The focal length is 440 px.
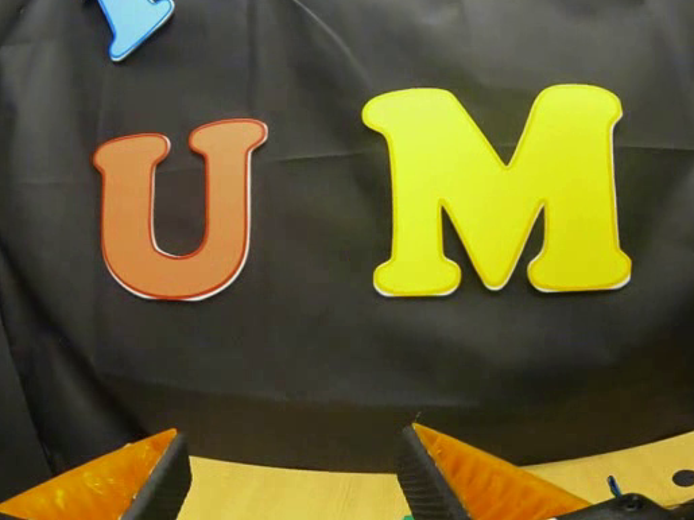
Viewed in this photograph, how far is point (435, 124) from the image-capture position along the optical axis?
0.506 meters

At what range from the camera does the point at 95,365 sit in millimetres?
592

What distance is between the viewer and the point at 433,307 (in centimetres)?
52.4

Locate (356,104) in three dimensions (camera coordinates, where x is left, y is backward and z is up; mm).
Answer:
(-16, -525, 228)

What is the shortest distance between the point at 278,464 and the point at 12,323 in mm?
527

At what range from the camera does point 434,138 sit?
1.665 ft

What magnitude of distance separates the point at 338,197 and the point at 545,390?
15.80 inches

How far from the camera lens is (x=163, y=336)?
1.882ft

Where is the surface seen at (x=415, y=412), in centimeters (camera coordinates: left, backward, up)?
(-9.6, -54.1, -23.2)

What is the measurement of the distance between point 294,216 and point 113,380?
418 millimetres

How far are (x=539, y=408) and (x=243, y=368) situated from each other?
1.368 ft

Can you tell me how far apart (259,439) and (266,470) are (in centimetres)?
5.9

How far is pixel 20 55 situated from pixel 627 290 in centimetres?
113.3

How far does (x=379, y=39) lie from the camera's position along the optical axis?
0.521 metres

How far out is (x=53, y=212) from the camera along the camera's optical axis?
0.576 metres

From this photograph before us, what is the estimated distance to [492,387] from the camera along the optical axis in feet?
1.715

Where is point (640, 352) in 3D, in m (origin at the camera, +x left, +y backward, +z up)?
(-0.416, -0.490, -0.145)

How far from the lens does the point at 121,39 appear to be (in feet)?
1.947
